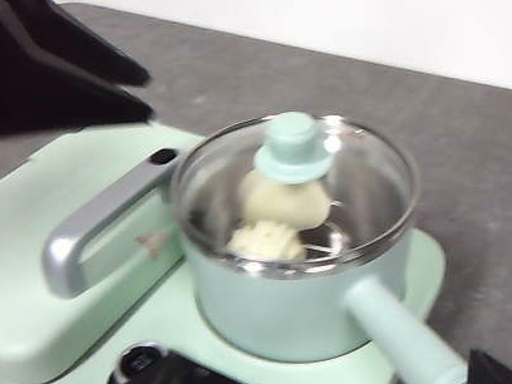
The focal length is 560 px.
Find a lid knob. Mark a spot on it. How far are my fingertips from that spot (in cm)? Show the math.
Where the fingertips would meet: pixel (328, 371), depth ~ 12.3 cm
Lid knob: pixel (293, 156), depth ~ 33.3 cm
Forward = object depth - fingertip depth = 33.3 - 12.3 = 21.0 cm
Right of the fingertips ~ -1.9 cm
Down from the fingertips ~ -7.6 cm
Straight-line distance = sqrt(forward**2 + right**2 + down**2) = sqrt(21.0**2 + (-1.9)**2 + (-7.6)**2) = 22.4 cm
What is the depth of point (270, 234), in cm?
36.0
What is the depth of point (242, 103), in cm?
72.6
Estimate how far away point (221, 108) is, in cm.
71.6
